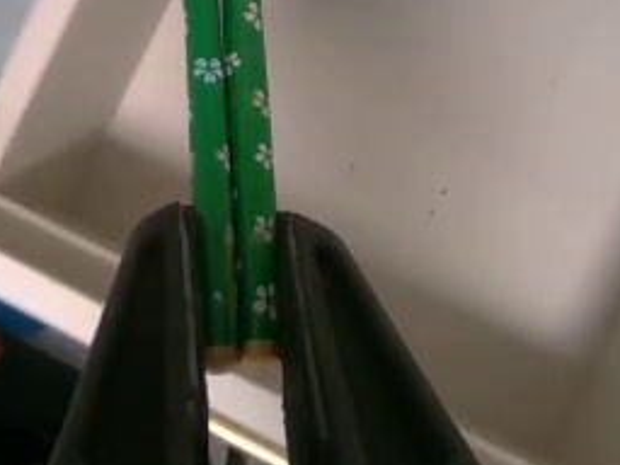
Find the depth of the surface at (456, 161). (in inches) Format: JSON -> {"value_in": 20.9}
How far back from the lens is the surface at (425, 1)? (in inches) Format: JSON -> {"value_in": 20.9}
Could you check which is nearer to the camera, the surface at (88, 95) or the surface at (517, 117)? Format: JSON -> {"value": "surface at (88, 95)"}
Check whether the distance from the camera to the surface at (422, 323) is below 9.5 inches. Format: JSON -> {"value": false}
